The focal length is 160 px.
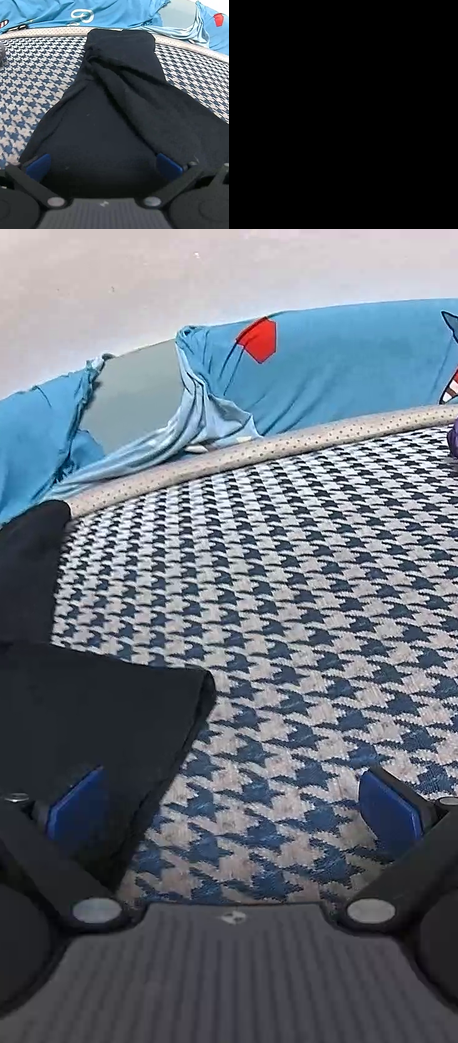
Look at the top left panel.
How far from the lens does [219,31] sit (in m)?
0.44

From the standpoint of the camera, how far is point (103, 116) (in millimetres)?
223

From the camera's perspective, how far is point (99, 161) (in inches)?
6.99

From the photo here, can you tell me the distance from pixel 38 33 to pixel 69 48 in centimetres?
16.7

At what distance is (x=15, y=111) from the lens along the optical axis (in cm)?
22.4

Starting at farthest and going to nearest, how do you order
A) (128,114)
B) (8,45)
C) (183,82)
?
(8,45) > (183,82) > (128,114)

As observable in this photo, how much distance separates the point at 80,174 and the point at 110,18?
46.0 centimetres

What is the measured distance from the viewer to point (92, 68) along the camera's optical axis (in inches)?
10.66

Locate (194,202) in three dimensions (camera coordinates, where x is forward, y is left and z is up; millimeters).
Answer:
(56, -35, -37)

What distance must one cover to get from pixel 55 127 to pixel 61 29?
14.92 inches

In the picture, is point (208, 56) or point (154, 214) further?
point (208, 56)

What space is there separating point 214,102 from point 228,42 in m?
0.37

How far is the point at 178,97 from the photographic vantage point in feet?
0.81

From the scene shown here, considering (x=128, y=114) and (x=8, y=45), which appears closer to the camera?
(x=128, y=114)

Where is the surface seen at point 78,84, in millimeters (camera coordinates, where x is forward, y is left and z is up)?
(267, 60, 52)

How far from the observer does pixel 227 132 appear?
0.22 m

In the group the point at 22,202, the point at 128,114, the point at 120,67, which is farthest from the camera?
the point at 120,67

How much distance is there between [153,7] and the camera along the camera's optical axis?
1.373ft

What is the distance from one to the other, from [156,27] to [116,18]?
0.421 feet

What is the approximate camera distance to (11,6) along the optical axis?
1.305ft

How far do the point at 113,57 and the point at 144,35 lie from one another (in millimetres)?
187

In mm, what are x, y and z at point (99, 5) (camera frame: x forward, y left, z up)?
(421, 42, 337)
